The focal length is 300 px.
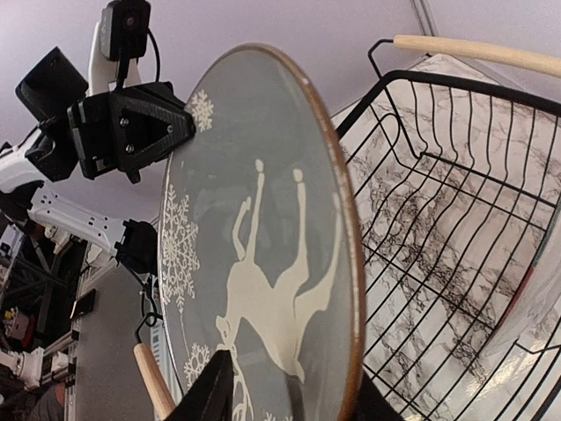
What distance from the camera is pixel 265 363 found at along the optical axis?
0.115m

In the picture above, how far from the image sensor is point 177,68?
0.533 m

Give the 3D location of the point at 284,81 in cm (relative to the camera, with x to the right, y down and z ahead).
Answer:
(0.2, -4.1, 9.1)

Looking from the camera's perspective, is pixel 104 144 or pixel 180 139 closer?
pixel 180 139

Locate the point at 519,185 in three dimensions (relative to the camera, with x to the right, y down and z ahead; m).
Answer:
(0.326, -0.033, 0.325)

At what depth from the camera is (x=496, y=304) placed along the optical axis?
277mm

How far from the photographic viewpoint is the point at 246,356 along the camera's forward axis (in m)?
0.131

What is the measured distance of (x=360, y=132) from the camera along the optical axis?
54.5 cm

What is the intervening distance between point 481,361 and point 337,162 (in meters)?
0.333

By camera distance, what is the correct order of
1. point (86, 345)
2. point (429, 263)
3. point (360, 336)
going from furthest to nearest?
point (86, 345)
point (429, 263)
point (360, 336)

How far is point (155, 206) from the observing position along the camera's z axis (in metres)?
0.775

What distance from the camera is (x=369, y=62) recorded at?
2.043ft

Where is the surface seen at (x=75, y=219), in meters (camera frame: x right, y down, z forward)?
(-0.371, 0.017, 0.463)

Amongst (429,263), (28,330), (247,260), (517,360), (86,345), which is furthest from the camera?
(28,330)

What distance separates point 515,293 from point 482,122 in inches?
11.01

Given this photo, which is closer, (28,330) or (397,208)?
(397,208)

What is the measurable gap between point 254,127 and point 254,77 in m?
0.021

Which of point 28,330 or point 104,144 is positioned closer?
point 104,144

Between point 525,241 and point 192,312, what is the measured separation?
1.229 feet

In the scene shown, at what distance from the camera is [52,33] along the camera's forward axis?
1.303 feet

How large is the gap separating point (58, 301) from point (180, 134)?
3604mm

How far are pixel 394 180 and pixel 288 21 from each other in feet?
1.224

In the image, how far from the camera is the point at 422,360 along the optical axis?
29.4 centimetres
